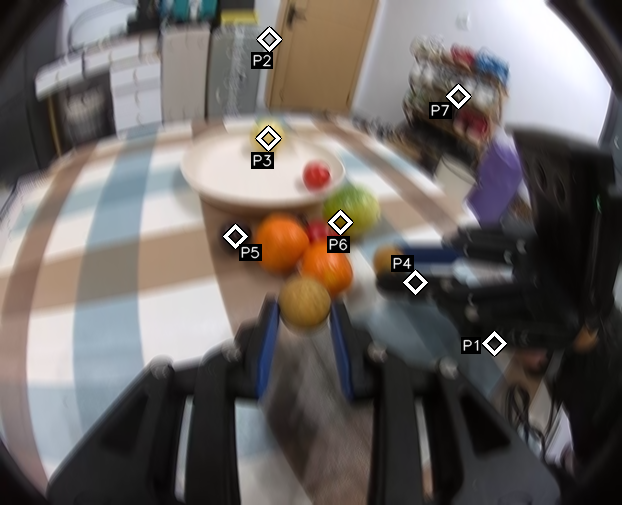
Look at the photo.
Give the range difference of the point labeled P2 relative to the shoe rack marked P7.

Approx. 48.8 centimetres

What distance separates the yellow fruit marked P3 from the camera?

Approx. 37.8 centimetres

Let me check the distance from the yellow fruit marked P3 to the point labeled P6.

Approx. 21.6 centimetres

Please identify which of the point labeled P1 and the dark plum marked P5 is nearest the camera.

The point labeled P1

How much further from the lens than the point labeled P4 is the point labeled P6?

Approx. 12.4 centimetres

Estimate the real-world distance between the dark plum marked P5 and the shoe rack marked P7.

Approx. 198.6 centimetres

